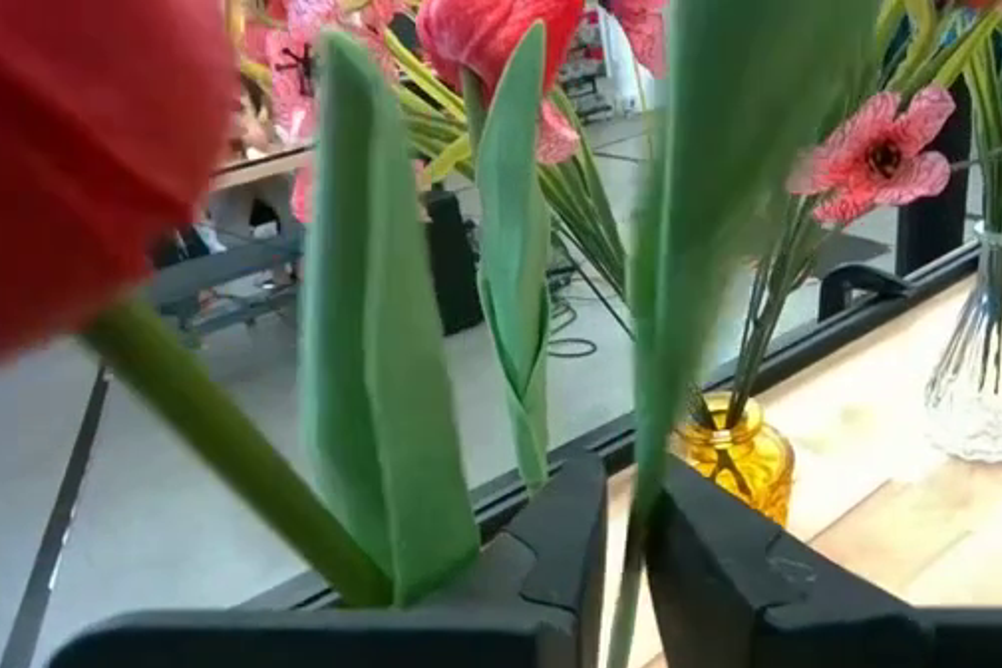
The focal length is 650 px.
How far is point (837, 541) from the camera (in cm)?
36.6
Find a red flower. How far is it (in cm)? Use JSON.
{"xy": [472, 30], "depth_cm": 13.8}
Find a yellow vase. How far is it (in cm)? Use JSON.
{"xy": [750, 448], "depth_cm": 32.1}
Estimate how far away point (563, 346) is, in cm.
243.5
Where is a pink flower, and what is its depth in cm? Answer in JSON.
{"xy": [869, 166], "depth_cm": 14.6}
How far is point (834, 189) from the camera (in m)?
0.152
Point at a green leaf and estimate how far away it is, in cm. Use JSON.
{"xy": [362, 295], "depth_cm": 6.1}
